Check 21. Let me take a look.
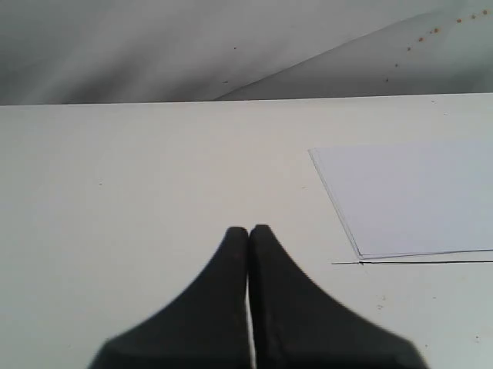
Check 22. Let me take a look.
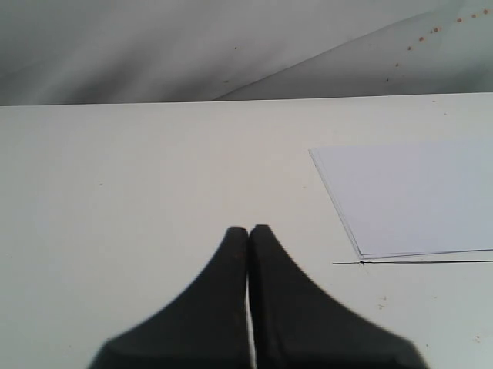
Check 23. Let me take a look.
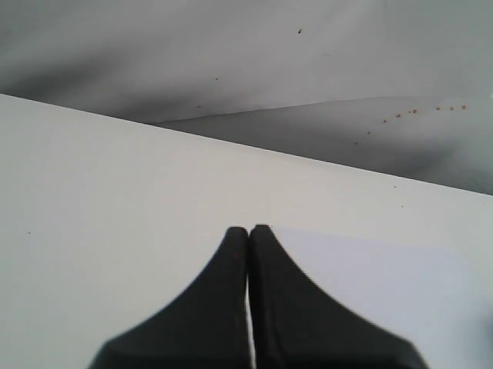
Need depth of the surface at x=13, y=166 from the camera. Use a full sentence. From the viewpoint of this photo, the surface at x=13, y=166 is 51.3cm away.
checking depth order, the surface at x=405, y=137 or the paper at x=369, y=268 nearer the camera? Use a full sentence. Comparing how far the surface at x=405, y=137 and the paper at x=369, y=268 are from the camera, the nearer is the paper at x=369, y=268.
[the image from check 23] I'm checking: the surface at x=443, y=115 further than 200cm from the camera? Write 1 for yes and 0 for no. 0
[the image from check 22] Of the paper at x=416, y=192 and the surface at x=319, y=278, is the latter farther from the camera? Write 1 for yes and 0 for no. 0
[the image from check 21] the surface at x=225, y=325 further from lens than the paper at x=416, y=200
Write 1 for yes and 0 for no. 0
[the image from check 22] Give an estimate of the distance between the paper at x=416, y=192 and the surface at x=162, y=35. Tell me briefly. Straight-line distance, the paper at x=416, y=192 to the surface at x=162, y=35: 56.4cm.
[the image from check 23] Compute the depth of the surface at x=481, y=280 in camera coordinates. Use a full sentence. The distance from the camera to the surface at x=481, y=280 is 57.7cm.
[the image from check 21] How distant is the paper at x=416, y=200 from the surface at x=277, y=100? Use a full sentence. The distance from the surface at x=277, y=100 to the paper at x=416, y=200 is 33.5cm.
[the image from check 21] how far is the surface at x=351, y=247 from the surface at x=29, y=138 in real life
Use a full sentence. The straight-line distance between the surface at x=29, y=138 and the surface at x=351, y=247 is 50.6cm.
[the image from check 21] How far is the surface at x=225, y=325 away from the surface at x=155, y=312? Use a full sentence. The surface at x=155, y=312 lies at a distance from the surface at x=225, y=325 of about 29.7cm.
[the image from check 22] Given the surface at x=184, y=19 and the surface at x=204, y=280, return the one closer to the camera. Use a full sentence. Between the surface at x=204, y=280 and the surface at x=184, y=19, the nearer to the camera turns out to be the surface at x=204, y=280.
